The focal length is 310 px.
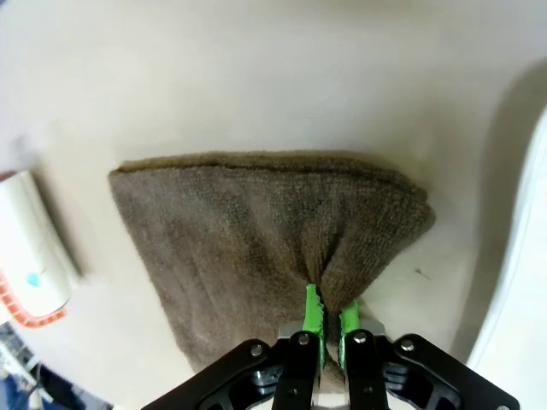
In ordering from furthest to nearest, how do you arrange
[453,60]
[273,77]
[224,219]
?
1. [224,219]
2. [273,77]
3. [453,60]

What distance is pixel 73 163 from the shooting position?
17.3 centimetres

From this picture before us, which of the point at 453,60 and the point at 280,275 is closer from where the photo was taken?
the point at 453,60

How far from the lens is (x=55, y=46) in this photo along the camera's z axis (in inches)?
5.32

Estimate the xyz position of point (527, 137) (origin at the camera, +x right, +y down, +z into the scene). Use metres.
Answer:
(0.106, -0.032, 0.093)

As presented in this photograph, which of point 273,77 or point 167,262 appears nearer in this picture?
point 273,77

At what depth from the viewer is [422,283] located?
140mm

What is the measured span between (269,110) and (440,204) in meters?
0.08

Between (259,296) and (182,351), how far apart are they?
10.9 centimetres

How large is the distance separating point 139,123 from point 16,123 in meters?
0.13

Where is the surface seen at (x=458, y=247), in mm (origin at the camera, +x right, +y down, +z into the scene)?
(88, 15, 126)

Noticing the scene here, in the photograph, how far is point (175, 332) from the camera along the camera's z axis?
0.672 feet

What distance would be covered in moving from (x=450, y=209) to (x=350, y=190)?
47 millimetres

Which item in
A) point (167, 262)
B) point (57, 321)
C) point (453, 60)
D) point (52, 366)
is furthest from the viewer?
point (52, 366)

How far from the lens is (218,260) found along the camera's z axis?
0.514 ft

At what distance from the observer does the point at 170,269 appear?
173mm

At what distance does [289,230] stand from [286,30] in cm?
8.3

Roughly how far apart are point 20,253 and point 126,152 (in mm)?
124

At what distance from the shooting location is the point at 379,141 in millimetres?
116

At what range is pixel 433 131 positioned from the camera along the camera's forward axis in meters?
0.11

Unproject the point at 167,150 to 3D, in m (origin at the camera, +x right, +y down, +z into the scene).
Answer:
(-0.051, -0.032, 0.148)

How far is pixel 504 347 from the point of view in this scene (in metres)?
0.14
